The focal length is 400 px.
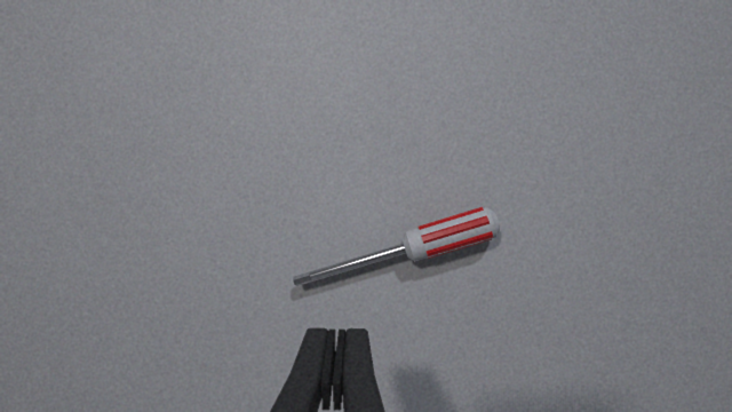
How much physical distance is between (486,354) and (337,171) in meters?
0.13

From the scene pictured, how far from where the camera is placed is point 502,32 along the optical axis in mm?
210

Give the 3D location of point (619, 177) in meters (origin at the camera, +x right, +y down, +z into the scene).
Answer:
(0.134, -0.015, 0.213)

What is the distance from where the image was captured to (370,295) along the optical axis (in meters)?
0.23

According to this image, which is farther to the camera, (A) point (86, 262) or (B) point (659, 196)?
(A) point (86, 262)

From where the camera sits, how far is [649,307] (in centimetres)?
21.8

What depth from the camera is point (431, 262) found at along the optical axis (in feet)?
0.74

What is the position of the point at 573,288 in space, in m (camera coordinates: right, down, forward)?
(0.113, 0.045, 0.220)

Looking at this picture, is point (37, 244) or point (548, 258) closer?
point (548, 258)

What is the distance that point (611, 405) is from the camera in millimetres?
224

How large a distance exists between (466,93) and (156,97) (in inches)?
6.78

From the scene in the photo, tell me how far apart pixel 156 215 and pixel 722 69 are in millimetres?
313

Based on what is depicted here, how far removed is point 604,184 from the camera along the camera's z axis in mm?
213

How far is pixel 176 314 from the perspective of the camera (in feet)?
0.78

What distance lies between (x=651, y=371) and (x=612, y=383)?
2.2 centimetres

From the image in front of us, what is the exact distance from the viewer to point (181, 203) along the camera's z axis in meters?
0.23

